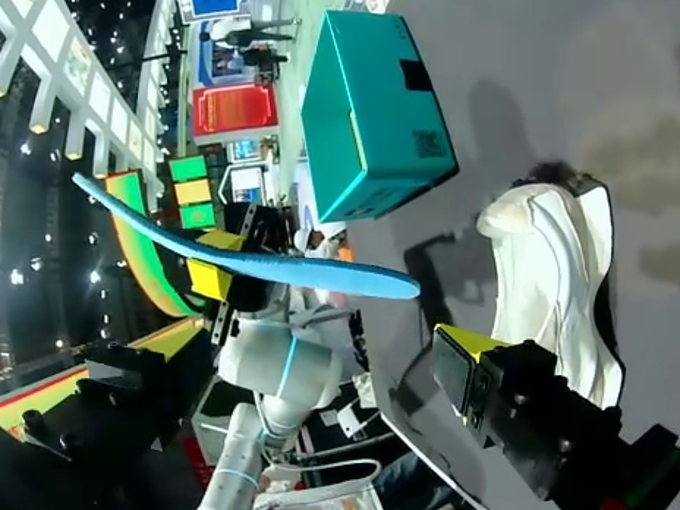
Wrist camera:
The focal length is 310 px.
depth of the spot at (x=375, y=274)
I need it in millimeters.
174 mm
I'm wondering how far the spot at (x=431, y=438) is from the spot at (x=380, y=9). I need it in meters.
2.315 m
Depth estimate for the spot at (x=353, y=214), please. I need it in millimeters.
666 mm
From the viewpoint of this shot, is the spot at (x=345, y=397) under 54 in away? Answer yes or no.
no
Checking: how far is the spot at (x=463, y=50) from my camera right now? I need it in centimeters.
32.1 cm
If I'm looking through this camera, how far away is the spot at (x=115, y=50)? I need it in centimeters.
526.1 cm
